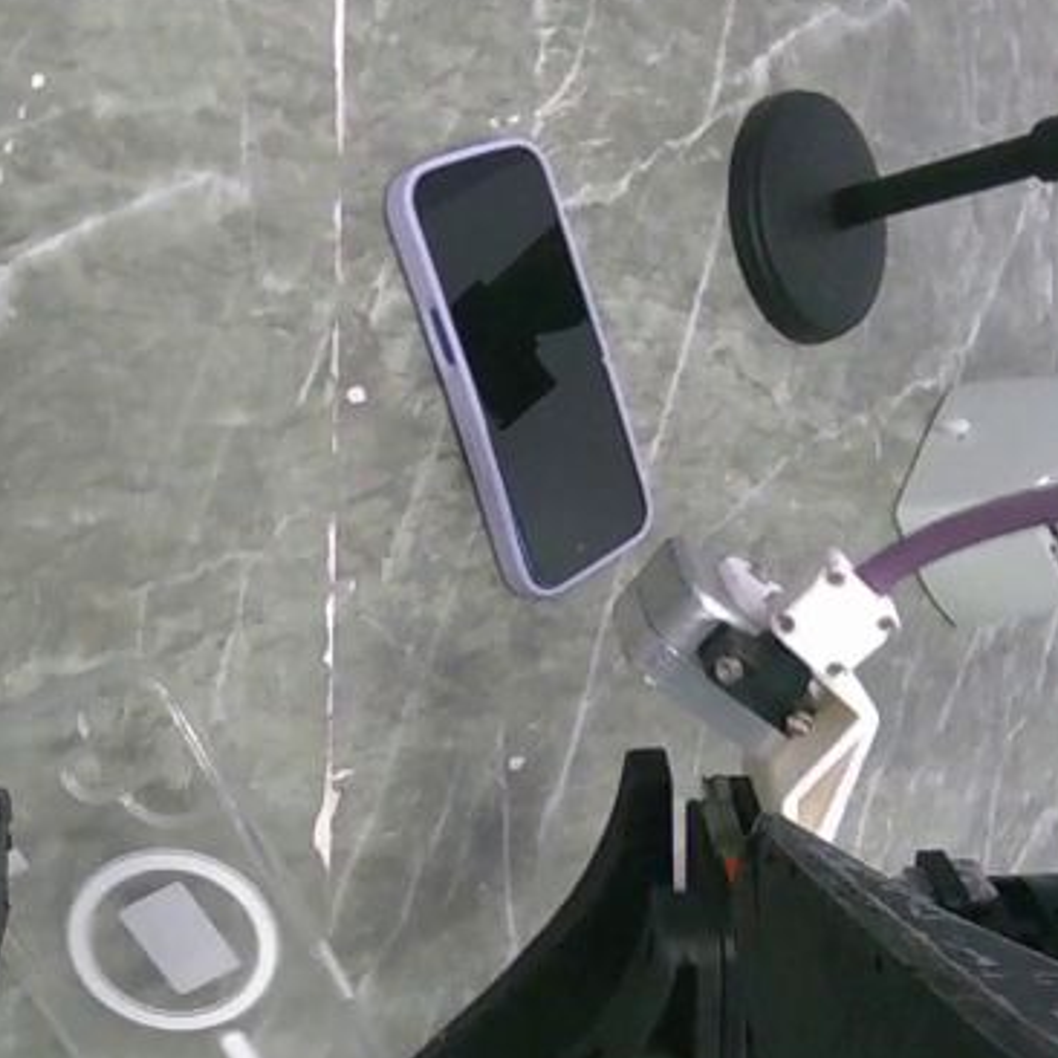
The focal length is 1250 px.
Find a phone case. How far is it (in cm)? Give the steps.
Location: (169, 938)
Endpoints: (33, 1001), (273, 856)
Span in pixels = √((273 − 33)² + (1001 − 856)²) = 280 px
Actual span ≈ 8.2 cm
Distance from the camera = focal length × actual span / span in pixels = 1250 × 8.2 / 280 = 36.6 cm
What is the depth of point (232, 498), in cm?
37.2
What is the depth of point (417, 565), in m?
0.42
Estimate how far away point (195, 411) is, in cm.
36.3
